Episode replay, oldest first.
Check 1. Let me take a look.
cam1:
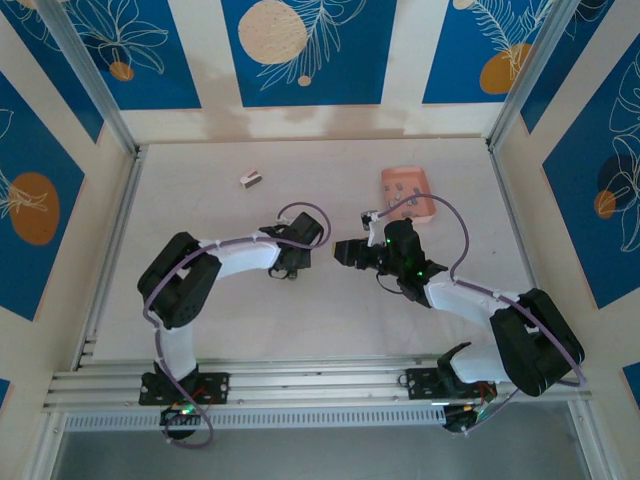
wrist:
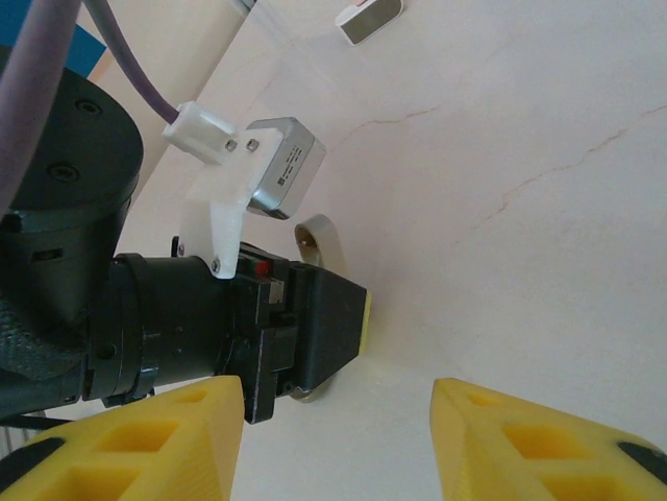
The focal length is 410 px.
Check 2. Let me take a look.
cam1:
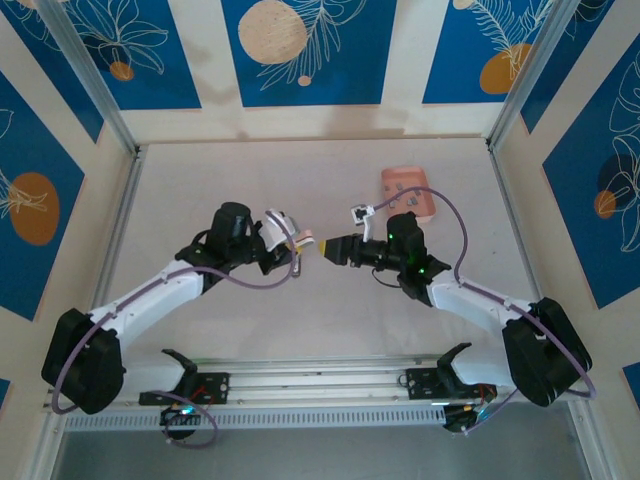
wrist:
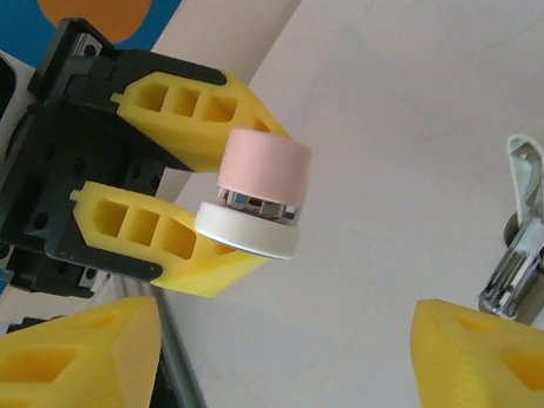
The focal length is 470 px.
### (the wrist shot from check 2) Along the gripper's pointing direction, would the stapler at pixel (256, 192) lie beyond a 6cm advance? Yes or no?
No.

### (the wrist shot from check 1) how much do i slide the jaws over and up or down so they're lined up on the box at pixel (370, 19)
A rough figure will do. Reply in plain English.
Slide 3cm to the right and 9cm up.

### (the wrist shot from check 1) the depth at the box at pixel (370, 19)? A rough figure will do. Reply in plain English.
39cm or so.

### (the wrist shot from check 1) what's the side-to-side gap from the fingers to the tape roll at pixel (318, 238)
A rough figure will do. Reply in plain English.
1cm to the left, roughly.

